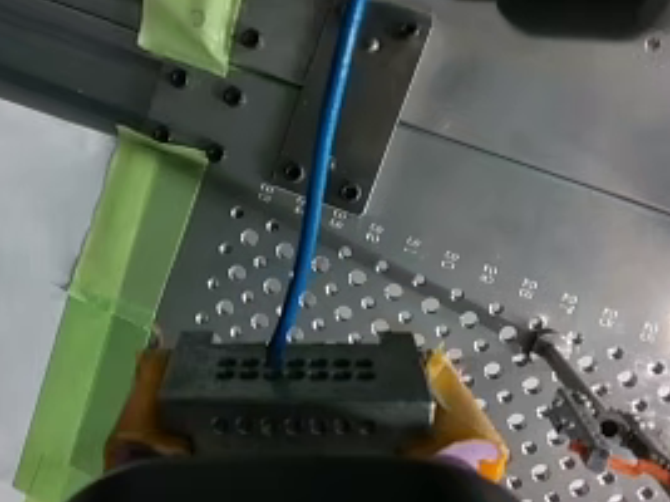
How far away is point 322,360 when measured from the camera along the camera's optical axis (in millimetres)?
124

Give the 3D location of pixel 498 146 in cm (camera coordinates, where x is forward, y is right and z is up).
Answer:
(37.6, 7.9, 5.1)

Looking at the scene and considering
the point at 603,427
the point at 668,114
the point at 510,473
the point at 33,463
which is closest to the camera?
the point at 603,427

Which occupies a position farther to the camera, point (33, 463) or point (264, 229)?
point (33, 463)

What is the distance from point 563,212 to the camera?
376 millimetres

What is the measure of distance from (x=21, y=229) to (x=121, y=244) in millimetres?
59

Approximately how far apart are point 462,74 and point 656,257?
127mm

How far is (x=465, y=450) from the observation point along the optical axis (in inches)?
4.49

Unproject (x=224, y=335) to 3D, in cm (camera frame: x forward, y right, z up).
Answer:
(40.0, -5.9, -4.5)

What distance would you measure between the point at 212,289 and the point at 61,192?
0.324 ft

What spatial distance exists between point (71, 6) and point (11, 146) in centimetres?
8.2

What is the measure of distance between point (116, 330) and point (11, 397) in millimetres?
77

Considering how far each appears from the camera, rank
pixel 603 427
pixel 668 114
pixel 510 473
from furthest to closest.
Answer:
pixel 510 473
pixel 668 114
pixel 603 427

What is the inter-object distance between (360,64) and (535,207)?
0.111 meters

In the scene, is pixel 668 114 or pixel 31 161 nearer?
pixel 668 114

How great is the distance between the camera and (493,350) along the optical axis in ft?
1.267

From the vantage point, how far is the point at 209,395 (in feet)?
0.375

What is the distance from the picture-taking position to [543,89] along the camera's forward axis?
0.372 meters

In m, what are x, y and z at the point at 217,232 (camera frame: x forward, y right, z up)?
(0.395, -0.062, 0.010)

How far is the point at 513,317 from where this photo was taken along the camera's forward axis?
1.258 ft

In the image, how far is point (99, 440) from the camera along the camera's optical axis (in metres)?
0.413

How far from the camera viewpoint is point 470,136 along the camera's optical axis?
377 mm
